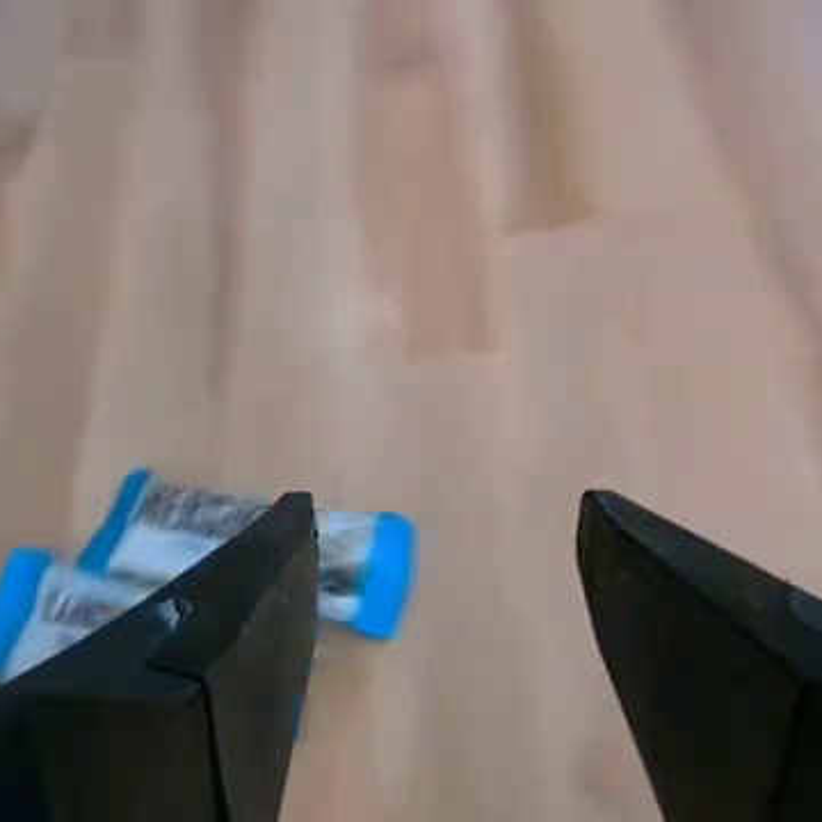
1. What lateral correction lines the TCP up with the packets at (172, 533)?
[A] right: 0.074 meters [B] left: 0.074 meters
B
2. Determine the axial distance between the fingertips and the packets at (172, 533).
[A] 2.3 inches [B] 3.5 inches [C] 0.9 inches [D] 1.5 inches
B
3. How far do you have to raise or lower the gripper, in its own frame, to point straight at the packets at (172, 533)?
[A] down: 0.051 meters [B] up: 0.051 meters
A
